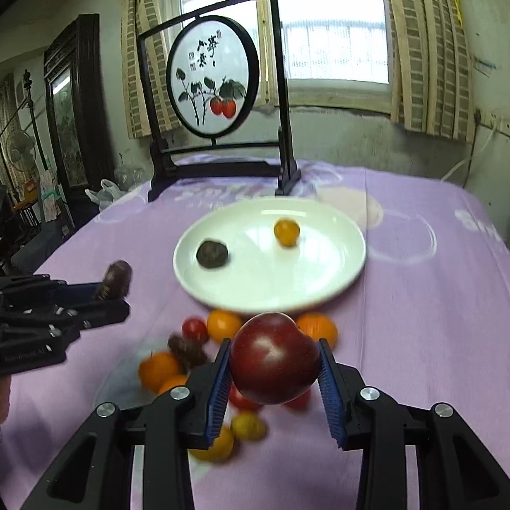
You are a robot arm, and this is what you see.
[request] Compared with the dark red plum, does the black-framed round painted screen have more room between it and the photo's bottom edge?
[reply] Yes
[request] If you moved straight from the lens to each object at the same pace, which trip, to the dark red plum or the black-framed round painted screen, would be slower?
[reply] The black-framed round painted screen
